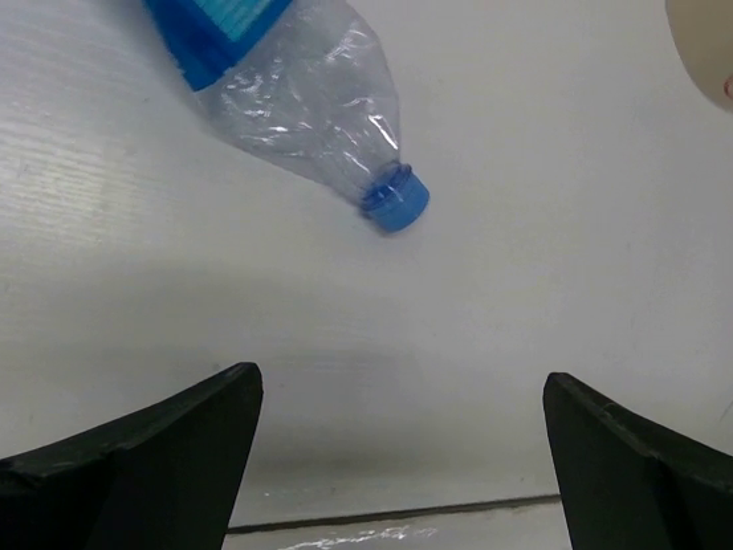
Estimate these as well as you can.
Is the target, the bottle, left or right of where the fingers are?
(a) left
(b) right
(a)
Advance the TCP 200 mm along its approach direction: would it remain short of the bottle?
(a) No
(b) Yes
(a)
